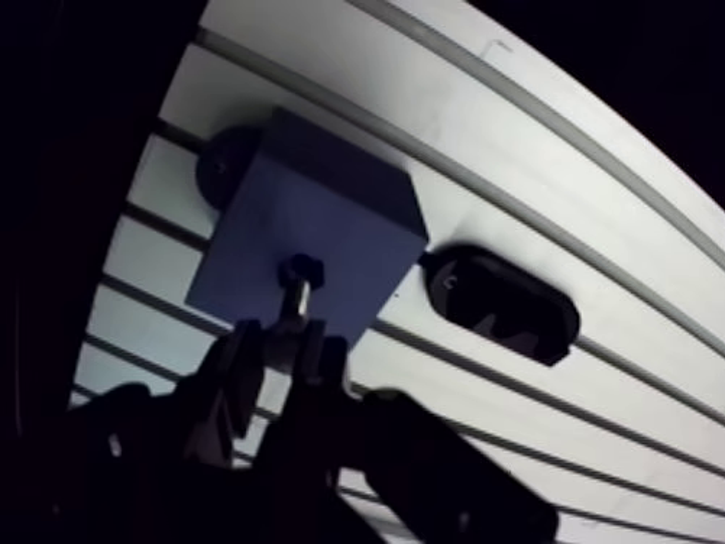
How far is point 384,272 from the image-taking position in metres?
0.222

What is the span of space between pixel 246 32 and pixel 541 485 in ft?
1.295

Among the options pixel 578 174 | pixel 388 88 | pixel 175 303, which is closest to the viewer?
pixel 388 88

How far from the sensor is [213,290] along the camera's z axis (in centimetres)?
22.2

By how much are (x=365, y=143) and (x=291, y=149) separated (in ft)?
0.203

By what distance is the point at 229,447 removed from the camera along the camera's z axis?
0.138 m

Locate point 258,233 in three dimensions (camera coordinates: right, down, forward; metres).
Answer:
(-0.040, -0.015, 0.210)

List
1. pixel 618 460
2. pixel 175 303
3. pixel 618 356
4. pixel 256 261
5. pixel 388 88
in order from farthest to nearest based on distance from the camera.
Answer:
1. pixel 618 460
2. pixel 618 356
3. pixel 175 303
4. pixel 388 88
5. pixel 256 261

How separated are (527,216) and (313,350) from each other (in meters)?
0.184

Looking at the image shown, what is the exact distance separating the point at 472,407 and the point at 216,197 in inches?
8.54

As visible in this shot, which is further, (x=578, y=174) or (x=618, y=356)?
(x=618, y=356)

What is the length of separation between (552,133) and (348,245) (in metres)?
0.128

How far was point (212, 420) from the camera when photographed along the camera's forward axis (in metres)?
0.124

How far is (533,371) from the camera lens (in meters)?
0.346

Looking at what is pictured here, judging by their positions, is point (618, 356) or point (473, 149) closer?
point (473, 149)

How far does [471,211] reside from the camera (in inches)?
11.26

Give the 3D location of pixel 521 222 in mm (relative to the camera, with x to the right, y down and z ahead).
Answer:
(86, -27, 293)

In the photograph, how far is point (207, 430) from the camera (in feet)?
0.393

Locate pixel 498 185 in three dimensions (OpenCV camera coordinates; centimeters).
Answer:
(7.0, -4.5, 27.8)

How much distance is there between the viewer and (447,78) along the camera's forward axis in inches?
9.81

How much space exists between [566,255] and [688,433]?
0.235 m

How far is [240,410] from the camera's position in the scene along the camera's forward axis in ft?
0.477

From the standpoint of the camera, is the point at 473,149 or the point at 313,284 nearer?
the point at 313,284
